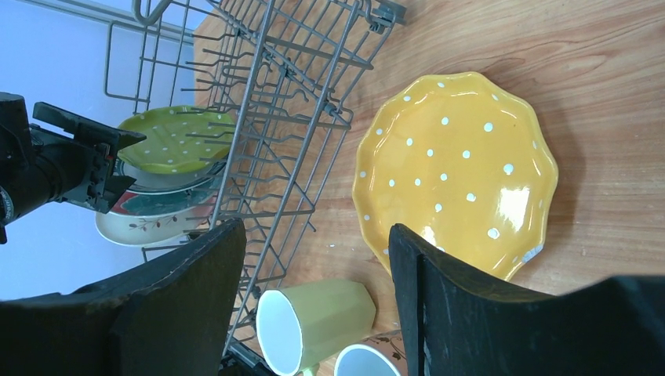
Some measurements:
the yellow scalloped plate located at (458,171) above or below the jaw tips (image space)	above
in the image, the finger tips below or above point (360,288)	above
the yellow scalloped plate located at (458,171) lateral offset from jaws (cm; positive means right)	12
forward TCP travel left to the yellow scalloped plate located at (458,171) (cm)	11
